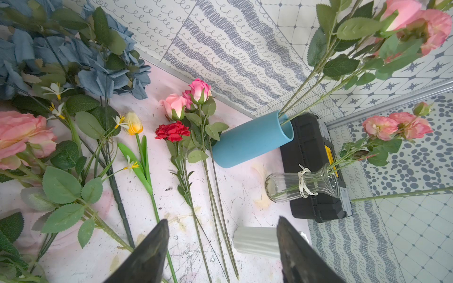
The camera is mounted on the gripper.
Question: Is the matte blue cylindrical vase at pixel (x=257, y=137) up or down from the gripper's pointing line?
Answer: Down

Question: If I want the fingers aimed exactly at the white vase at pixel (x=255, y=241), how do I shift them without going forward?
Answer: Right: 7.7 cm; down: 28.7 cm

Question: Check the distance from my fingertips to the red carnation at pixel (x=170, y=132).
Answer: 26.8 cm

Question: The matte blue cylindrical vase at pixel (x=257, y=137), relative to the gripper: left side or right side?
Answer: Right

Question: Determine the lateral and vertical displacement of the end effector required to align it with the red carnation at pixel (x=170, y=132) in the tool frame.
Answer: Left: 11.0 cm; down: 5.2 cm

